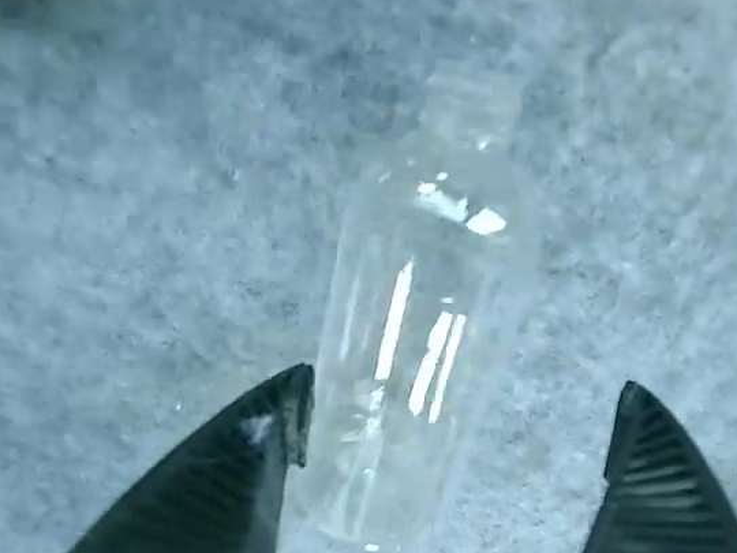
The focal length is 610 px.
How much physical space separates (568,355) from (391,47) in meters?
0.093

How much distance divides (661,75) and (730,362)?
0.265 feet

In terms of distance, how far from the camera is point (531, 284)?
159mm

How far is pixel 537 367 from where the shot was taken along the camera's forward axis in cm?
16.9

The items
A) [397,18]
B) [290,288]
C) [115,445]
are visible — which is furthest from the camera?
[115,445]

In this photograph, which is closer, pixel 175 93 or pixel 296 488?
pixel 175 93

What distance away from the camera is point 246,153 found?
14.8cm

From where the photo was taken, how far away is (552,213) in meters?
0.151

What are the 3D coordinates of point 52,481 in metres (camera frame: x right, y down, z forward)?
(-0.097, 0.063, 0.191)

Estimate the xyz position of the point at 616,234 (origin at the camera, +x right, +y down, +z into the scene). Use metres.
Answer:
(0.062, -0.011, 0.153)

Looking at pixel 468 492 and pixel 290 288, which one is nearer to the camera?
pixel 290 288

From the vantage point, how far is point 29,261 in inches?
6.34

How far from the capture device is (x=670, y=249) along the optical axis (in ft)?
0.505

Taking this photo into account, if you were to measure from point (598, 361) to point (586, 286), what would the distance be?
0.023 metres

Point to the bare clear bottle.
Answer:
(414, 340)

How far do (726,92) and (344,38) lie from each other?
0.287 feet

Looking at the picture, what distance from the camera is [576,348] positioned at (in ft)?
0.545

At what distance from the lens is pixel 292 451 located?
108 millimetres
